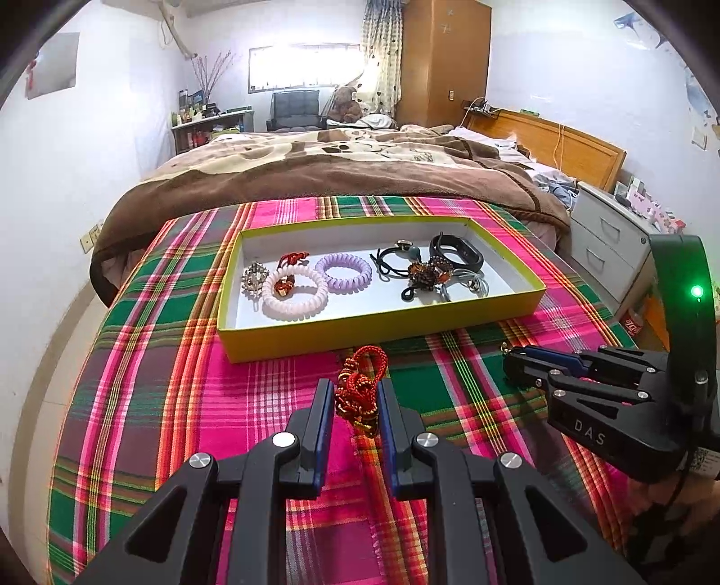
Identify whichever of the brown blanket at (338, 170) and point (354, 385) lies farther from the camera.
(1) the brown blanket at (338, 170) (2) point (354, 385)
(1) the brown blanket at (338, 170)

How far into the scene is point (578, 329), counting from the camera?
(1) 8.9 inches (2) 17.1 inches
(1) 8.9 inches

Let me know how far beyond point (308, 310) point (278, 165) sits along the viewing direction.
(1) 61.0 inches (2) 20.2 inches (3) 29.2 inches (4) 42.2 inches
(2) 20.2 inches

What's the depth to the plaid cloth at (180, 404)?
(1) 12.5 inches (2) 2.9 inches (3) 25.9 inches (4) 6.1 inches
(4) 6.1 inches

